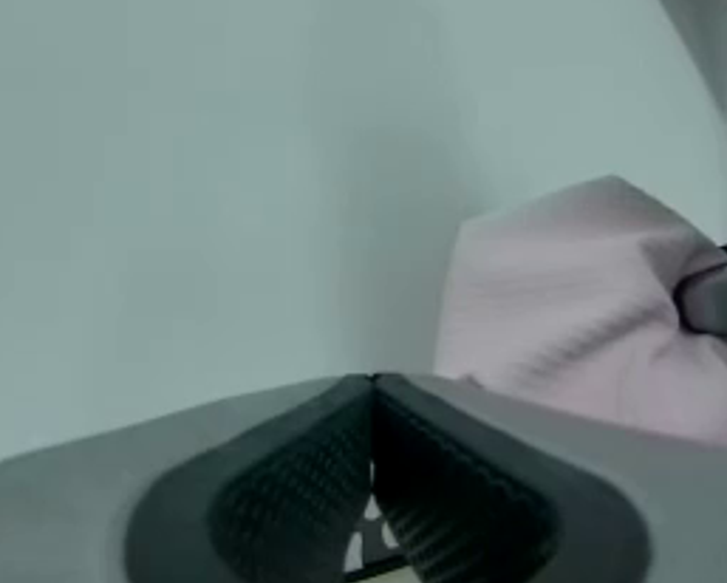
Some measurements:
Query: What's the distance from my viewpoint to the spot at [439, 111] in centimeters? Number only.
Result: 50.0
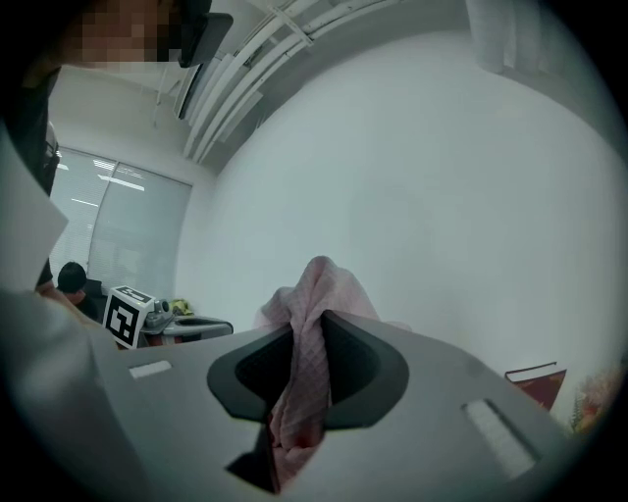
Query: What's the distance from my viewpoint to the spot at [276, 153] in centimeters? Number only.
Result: 78.4
